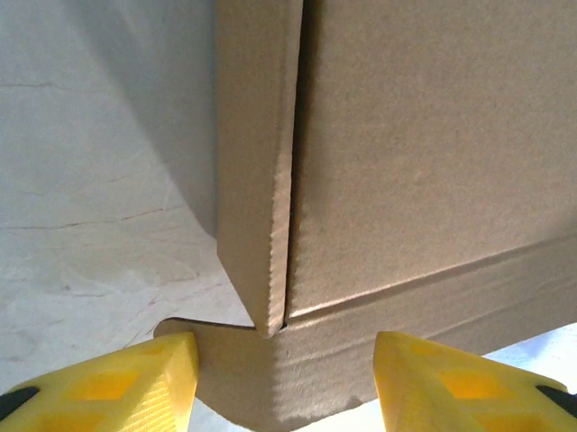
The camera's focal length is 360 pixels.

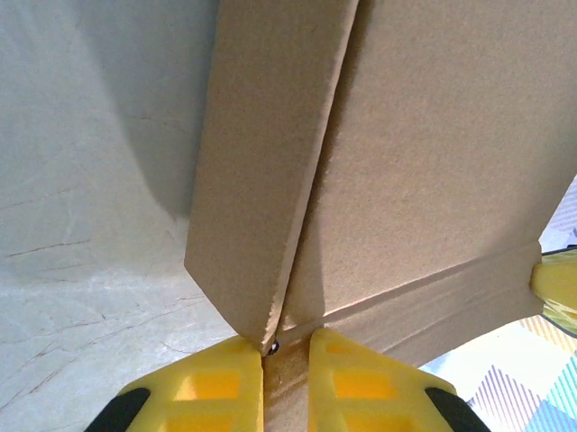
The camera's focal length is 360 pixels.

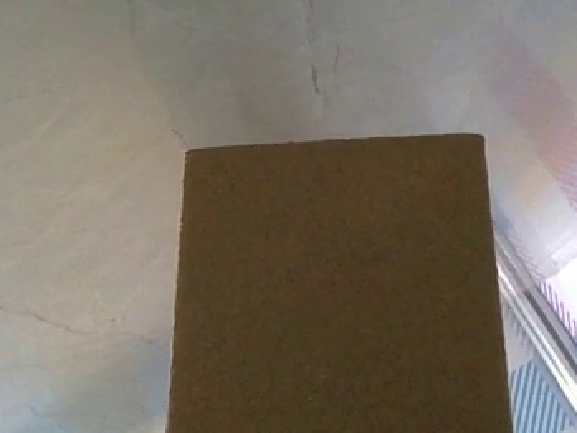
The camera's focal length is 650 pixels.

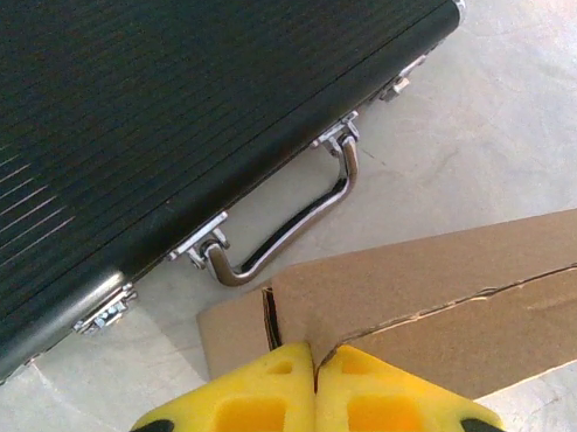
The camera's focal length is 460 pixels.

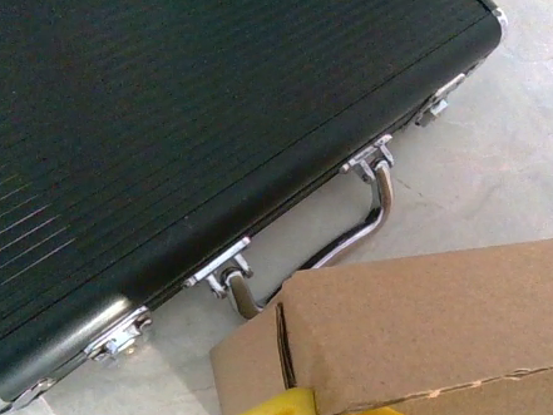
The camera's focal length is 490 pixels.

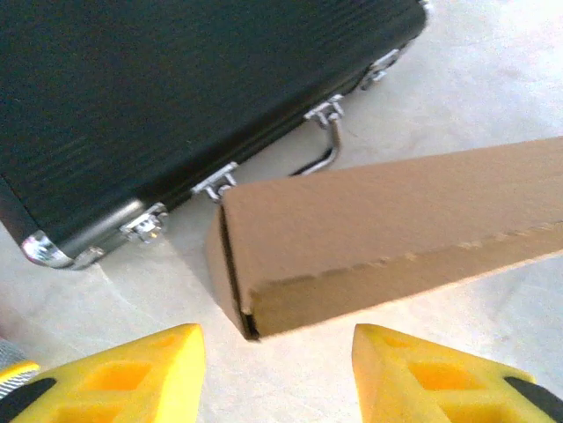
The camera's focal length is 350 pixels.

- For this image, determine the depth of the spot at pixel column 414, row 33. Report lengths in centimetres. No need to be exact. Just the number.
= 24
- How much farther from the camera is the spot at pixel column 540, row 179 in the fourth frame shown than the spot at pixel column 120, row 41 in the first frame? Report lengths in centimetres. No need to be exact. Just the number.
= 25
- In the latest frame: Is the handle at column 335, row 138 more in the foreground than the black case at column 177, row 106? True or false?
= false
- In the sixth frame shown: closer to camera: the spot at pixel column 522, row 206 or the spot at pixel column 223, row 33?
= spot at pixel column 522, row 206
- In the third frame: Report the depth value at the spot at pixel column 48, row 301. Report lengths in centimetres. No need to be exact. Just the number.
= 15
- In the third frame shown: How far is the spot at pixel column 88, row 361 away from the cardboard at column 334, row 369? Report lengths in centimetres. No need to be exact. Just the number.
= 15
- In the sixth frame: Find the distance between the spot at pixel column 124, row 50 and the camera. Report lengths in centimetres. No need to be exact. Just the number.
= 19
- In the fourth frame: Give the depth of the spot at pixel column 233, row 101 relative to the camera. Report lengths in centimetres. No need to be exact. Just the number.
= 20
